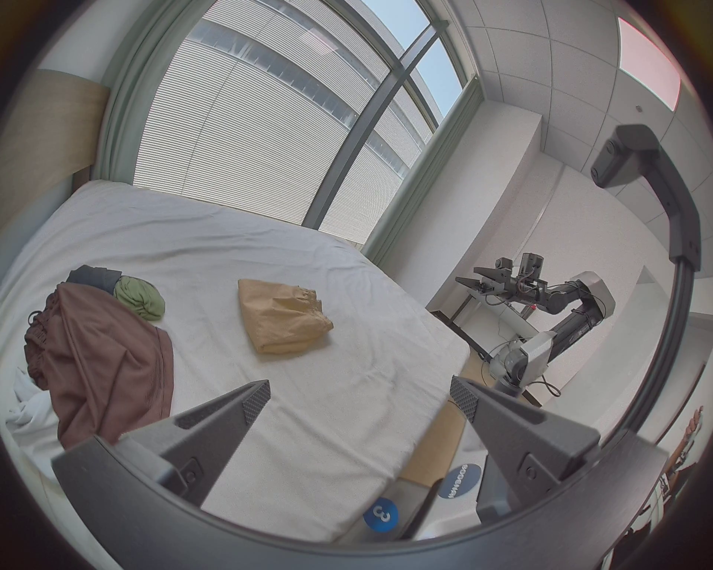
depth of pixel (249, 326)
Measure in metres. 0.409 metres
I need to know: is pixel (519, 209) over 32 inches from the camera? Yep
